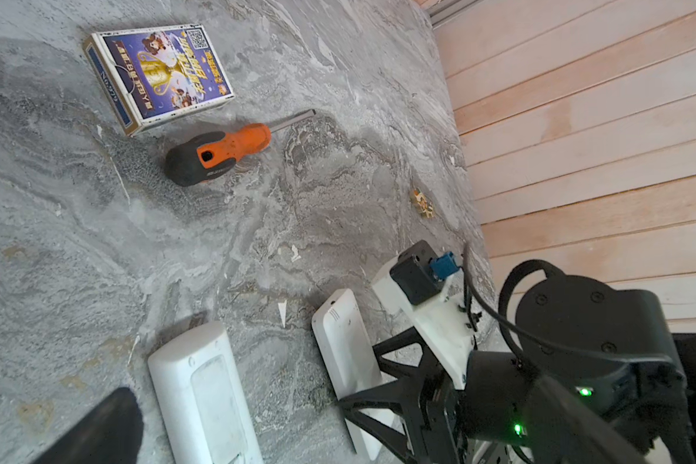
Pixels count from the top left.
Distance of the screwdriver at pixel [200, 159] from the lens?
Answer: Approximately 26.3 centimeters.
Left or right: which way must the jaws travel to line up with the screwdriver at pixel [200, 159]?
Answer: Left.
